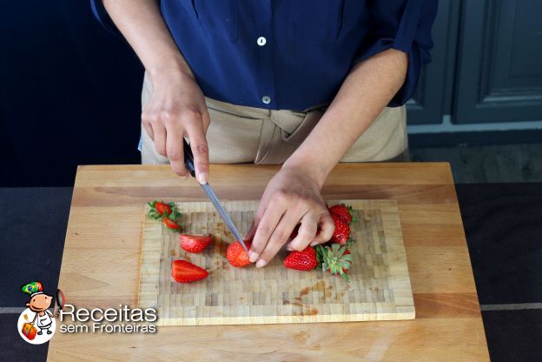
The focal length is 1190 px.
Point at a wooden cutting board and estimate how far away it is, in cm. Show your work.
Position in the image: (274, 278)
Opposite edges: (142, 273), (407, 273)
Size in pixels = 407 − 142 = 265 px
Physical size ≈ 31.9 cm
Depth = focal length × physical size / size in pixels = 1190 × 31.9 / 265 = 143.2 cm
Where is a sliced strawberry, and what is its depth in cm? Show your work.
Position in the image: (187, 271)
Opposite edges: (171, 269), (208, 275)
Size in pixels = √((208 − 171)² + (275 − 269)²) = 37 px
Physical size ≈ 4.4 cm
Depth = focal length × physical size / size in pixels = 1190 × 4.4 / 37 = 141.5 cm
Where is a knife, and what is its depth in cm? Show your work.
Position in the image: (211, 195)
Opposite edges: (182, 139), (247, 252)
Size in pixels = √((247 − 182)² + (252 − 139)²) = 130 px
Physical size ≈ 15.8 cm
Depth = focal length × physical size / size in pixels = 1190 × 15.8 / 130 = 144.6 cm
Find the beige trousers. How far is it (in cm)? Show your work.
Position in the image: (282, 134)
Opposite edges: (142, 131), (405, 137)
Size in pixels = √((405 − 142)² + (137 − 131)²) = 263 px
Physical size ≈ 35.7 cm
Depth = focal length × physical size / size in pixels = 1190 × 35.7 / 263 = 161.5 cm
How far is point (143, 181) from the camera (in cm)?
157.5
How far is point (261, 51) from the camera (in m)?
1.495
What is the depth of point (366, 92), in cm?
151.7
